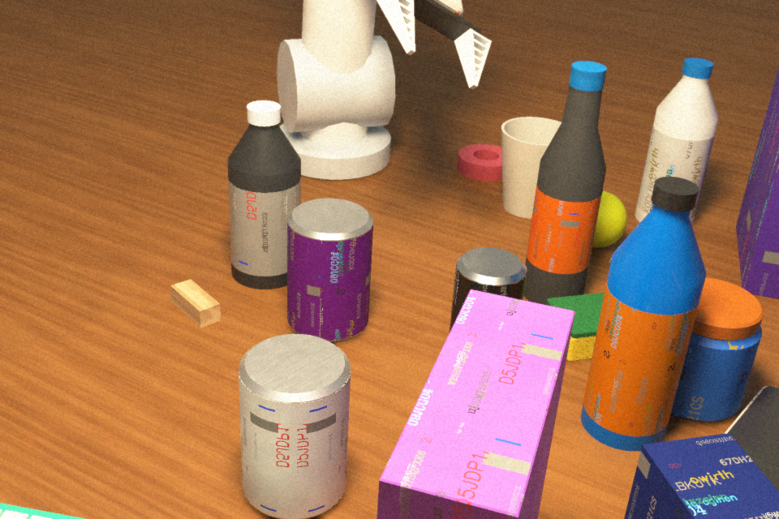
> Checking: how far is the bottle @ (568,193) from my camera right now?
Roughly 33 in from the viewpoint.
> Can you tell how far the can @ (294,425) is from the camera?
Somewhere near 24 in.
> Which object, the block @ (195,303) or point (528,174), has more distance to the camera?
I'd go with point (528,174).
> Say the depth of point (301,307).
The depth is 32 in.
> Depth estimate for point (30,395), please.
About 29 in from the camera.
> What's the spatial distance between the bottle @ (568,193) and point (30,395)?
Straight line: 19 in.
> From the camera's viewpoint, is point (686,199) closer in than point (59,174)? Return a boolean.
true
